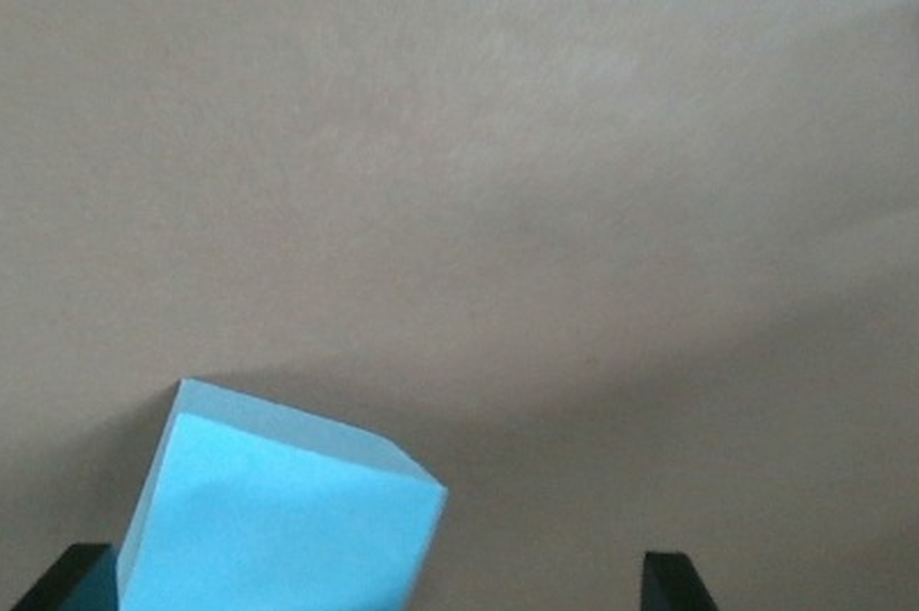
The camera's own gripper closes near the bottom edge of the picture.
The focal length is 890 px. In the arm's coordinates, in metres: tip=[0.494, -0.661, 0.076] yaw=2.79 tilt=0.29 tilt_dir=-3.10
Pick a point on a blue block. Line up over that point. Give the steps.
Blue block: pixel (269, 591)
Going straight down, the gripper lands at: (358, 565)
Error right in the image ≈ -0.019 m
Error up in the image ≈ -0.003 m
Image right, in the arm's axes = (cos(yaw), sin(yaw)) = (cos(2.79), sin(2.79)) = (-0.939, 0.344)
Image up, in the arm's axes = (-sin(yaw), cos(yaw)) = (-0.344, -0.939)
Move = error right × image right + error up × image up = -0.019 × (-0.939, 0.344) + (-0.003) × (-0.344, -0.939) = (0.019, -0.004) m
New position = tip + move = (0.494, -0.661) + (0.019, -0.004) = (0.513, -0.665) m
Length of the move = √(0.019² + (-0.004)²) = 0.019 m
Lined up already (within 0.02 m)? 0.019 < 0.02, so yes
